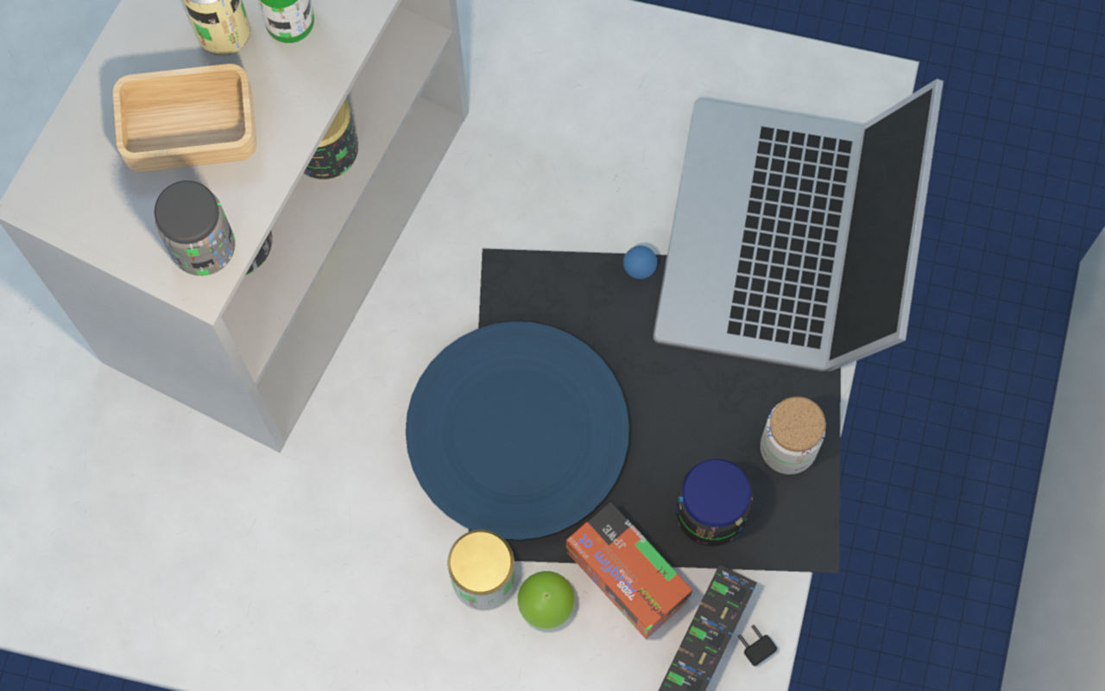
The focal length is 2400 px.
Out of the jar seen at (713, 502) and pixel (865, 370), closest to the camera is the jar seen at (713, 502).
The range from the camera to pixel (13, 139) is 2.91 m.
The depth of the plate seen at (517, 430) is 2.81 m.
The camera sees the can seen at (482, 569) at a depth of 2.66 m.
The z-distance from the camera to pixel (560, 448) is 2.80 m.
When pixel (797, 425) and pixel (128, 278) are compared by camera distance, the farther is pixel (797, 425).
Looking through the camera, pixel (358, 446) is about 2.81 m away.
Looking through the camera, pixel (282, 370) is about 2.82 m away.
